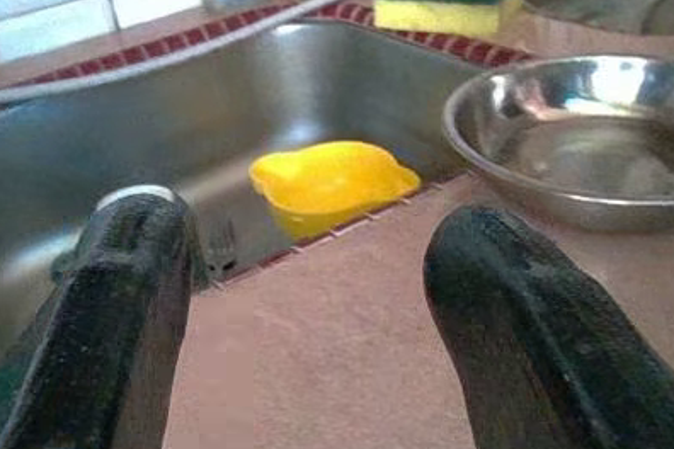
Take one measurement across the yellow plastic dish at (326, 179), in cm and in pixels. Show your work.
Real size ≈ 10.5 cm
Edge pixels: (271, 204), (387, 152)
Size in the image = √((387 - 271)² + (204 - 152)²) = 127 px
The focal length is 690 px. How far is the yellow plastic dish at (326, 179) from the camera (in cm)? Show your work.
Depth = focal length × real size / size in the image = 690 × 10.5 / 127 = 57.0 cm
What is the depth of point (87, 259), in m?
0.082
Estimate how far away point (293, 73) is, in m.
0.625
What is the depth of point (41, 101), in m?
0.540
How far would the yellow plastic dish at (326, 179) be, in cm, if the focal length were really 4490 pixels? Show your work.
Depth = focal length × real size / size in the image = 4490 × 10.5 / 127 = 371.2 cm
